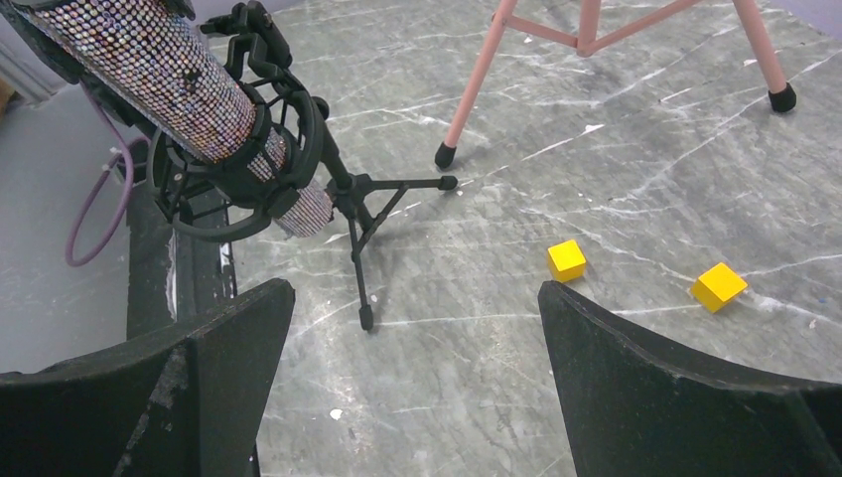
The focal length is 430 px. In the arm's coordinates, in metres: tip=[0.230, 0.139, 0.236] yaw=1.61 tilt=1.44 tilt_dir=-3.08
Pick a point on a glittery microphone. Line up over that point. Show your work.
Glittery microphone: pixel (132, 42)
Going straight down, the gripper lands at: (476, 413)
Error right in the image ≈ -0.086 m
Error up in the image ≈ 0.071 m
Image right, in the arm's axes = (cos(yaw), sin(yaw)) = (cos(1.61), sin(1.61)) = (-0.039, 0.999)
Image up, in the arm's axes = (-sin(yaw), cos(yaw)) = (-0.999, -0.039)
Move = error right × image right + error up × image up = -0.086 × (-0.039, 0.999) + 0.071 × (-0.999, -0.039) = (-0.068, -0.089) m
New position = tip + move = (0.230, 0.139) + (-0.068, -0.089) = (0.162, 0.050) m
Length of the move = √((-0.068)² + (-0.089)²) = 0.112 m
Lined up to begin with (within 0.02 m)? 0.112 ≥ 0.02, so no
